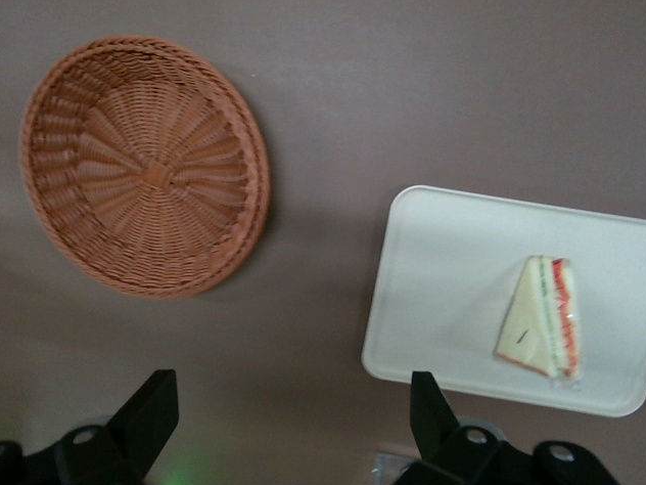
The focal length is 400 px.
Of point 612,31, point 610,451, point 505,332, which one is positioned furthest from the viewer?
point 610,451

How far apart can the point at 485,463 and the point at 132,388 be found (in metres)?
0.620

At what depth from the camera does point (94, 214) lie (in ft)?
1.682

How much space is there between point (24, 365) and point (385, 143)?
62.1 cm

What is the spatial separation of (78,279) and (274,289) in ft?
0.914

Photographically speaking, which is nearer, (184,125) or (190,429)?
(184,125)

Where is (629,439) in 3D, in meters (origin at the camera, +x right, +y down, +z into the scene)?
(0.427, 0.275, 0.544)

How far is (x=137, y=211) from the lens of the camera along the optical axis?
0.506 m

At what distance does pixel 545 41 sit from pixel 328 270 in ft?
1.177

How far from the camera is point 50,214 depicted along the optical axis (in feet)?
1.574

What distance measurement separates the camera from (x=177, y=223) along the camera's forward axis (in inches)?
19.85

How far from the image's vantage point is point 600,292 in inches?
19.46

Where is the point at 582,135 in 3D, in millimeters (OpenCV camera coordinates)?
(298, -123, 451)

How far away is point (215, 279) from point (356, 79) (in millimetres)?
286

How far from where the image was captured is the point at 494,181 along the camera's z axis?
47.2 centimetres

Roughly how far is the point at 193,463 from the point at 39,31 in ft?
2.059

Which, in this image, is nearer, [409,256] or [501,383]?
[409,256]

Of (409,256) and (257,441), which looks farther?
(257,441)

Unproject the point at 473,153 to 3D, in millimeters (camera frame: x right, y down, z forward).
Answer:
(178, -104, 466)

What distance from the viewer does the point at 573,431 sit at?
54.8 centimetres

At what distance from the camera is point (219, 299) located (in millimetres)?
542

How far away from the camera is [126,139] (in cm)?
48.2

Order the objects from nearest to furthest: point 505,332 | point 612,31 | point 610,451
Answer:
point 612,31 → point 505,332 → point 610,451
